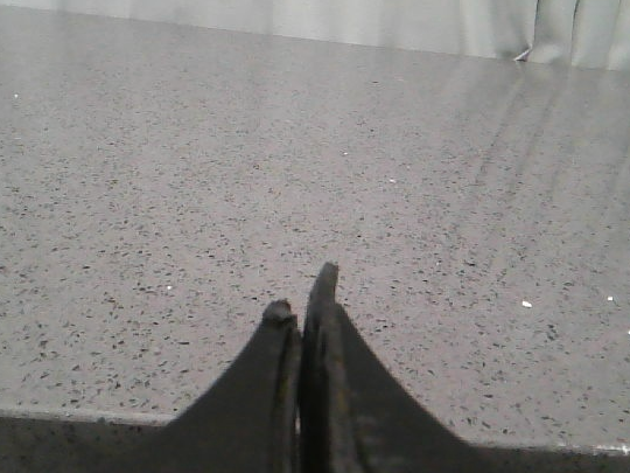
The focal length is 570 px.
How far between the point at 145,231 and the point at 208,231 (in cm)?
3.1

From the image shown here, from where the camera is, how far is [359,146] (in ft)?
1.380

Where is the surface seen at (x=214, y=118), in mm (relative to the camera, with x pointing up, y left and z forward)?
(91, 78, 440)

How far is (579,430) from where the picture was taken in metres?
0.203

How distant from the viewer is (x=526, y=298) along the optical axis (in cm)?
27.1

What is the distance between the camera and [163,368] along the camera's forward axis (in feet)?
0.679

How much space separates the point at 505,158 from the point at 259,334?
14.48 inches

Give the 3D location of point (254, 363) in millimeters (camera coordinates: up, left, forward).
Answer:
(-20, 10, 93)

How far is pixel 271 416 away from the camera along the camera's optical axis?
7.6 cm

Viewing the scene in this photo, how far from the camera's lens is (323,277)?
14.2cm

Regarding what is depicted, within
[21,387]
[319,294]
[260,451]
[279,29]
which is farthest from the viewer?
[279,29]

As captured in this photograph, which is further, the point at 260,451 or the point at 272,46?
the point at 272,46

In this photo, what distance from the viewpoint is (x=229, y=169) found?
359mm

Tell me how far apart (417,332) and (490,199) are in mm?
155

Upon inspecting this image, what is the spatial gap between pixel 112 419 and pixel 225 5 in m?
0.643

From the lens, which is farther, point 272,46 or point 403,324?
point 272,46

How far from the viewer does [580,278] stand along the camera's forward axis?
292 mm

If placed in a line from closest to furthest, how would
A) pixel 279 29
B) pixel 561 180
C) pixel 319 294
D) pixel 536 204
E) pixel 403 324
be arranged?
pixel 319 294
pixel 403 324
pixel 536 204
pixel 561 180
pixel 279 29

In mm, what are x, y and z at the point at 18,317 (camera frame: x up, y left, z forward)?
(-31, 114, 222)

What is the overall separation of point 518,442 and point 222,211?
185 mm

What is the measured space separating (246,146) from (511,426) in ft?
0.856

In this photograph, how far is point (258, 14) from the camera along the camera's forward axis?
0.730 metres

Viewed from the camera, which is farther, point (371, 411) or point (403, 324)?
point (403, 324)
